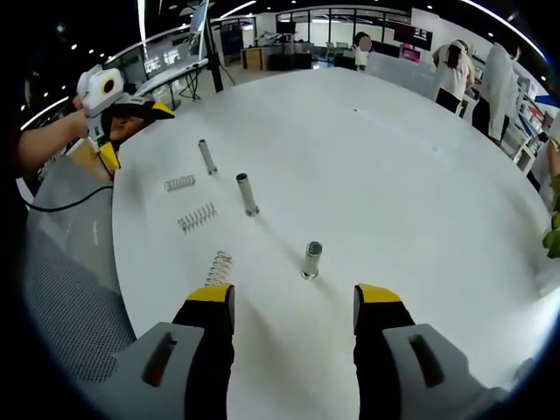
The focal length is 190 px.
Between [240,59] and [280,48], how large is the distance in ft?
4.158

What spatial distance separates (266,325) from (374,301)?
106mm

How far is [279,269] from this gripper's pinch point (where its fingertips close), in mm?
50

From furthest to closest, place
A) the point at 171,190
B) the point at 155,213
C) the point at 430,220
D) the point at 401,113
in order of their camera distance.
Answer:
the point at 401,113, the point at 171,190, the point at 155,213, the point at 430,220

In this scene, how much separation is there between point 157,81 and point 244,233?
1.853 feet

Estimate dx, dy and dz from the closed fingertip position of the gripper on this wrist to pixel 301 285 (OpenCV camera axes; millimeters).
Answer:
(9, 13, 37)

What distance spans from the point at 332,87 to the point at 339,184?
0.511 metres

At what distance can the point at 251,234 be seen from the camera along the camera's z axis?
0.656ft

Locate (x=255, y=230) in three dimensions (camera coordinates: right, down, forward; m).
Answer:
(-0.037, 0.027, 0.203)

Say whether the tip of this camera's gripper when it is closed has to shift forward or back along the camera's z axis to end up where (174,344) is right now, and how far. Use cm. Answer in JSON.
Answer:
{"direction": "back", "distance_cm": 7.9}

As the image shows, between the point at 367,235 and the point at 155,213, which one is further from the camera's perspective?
the point at 155,213

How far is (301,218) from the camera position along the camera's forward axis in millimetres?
211

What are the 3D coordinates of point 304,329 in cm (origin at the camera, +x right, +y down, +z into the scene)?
(1.4, 10.8, 13.6)

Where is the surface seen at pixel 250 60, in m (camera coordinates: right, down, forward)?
(-0.969, -3.789, 3.648)

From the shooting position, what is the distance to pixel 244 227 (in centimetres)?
20.7

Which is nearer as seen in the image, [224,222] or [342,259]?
[342,259]

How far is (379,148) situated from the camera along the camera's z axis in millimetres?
299

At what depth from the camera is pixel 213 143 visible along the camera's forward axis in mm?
330

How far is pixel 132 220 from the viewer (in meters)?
0.218

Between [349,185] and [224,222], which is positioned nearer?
[224,222]

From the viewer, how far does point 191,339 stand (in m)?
0.051

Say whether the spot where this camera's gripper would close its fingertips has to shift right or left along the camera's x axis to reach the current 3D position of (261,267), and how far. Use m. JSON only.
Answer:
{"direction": "left", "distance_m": 0.031}

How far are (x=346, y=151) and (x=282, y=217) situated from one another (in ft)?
0.550

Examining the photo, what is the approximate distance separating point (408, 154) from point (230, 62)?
567.8 cm

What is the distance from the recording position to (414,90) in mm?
663

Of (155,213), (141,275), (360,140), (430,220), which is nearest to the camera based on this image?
(141,275)

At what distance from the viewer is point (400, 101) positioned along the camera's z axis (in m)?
0.510
